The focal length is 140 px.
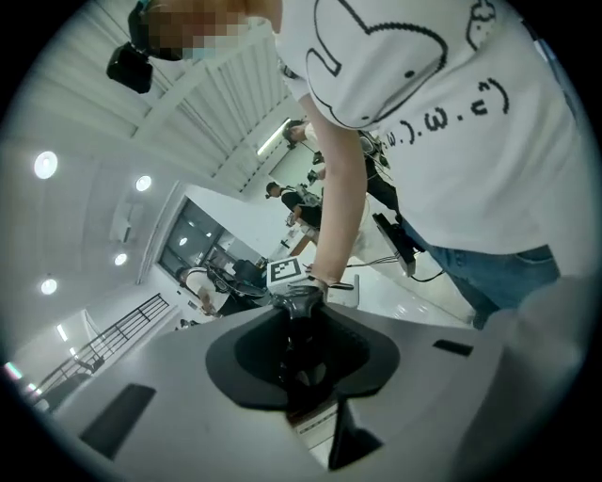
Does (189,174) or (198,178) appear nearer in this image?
(189,174)

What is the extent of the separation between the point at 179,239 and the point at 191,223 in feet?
2.84

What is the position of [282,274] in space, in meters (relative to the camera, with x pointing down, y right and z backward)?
(0.062, -0.026, -0.226)

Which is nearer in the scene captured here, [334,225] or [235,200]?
[334,225]

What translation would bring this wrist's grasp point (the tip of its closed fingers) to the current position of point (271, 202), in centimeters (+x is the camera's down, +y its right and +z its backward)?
(-114.9, -89.8, -438.6)

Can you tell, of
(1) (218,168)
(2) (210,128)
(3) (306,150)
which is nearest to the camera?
(2) (210,128)

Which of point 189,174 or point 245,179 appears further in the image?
point 245,179

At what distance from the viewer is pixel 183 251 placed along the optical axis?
15.006 feet

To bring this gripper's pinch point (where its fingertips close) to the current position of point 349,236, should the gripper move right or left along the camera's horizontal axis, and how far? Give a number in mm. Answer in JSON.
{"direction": "right", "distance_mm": 86}

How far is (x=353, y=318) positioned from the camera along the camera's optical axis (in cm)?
7.2

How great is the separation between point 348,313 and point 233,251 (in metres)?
5.29

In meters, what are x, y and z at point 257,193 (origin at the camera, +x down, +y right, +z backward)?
(-1.399, -1.346, -4.400)

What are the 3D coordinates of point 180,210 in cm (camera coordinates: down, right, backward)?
(-95.0, -432.1, -424.0)

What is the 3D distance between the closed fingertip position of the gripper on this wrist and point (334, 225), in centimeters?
17.3

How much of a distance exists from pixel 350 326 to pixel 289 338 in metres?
0.05

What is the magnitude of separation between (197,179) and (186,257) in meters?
4.20

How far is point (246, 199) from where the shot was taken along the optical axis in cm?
436.2

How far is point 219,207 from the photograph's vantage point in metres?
4.26

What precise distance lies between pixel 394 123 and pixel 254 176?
4.84 meters

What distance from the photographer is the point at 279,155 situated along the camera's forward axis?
4.35 metres

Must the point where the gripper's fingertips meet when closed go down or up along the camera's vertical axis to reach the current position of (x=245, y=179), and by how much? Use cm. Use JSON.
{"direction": "up", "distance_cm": 177.9}

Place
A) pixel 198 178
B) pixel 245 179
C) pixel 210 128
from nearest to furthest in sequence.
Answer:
pixel 210 128 → pixel 198 178 → pixel 245 179

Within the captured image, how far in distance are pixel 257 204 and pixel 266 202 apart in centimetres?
31.1

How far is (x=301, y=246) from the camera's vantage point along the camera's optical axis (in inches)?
83.35

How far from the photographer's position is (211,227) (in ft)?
15.09

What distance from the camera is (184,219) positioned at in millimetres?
4443

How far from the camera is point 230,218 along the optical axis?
4.35 meters
